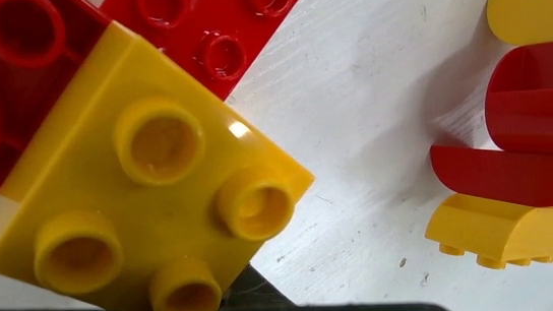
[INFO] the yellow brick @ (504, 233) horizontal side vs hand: Right
